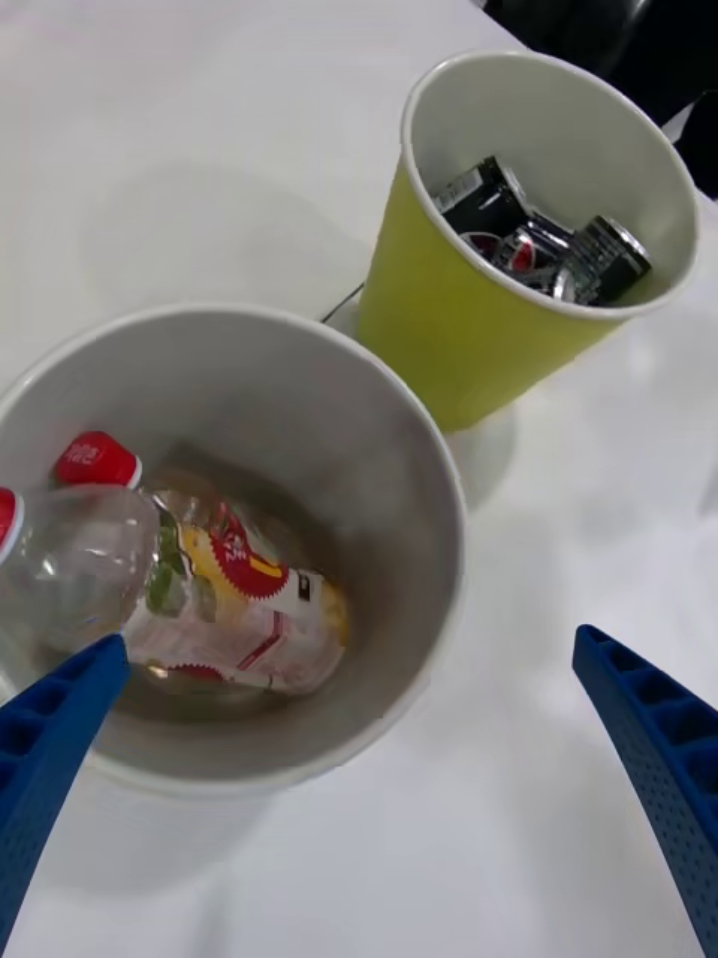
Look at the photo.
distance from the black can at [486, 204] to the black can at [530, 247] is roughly 5.9 cm
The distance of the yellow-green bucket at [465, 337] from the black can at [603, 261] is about 11.8 cm.
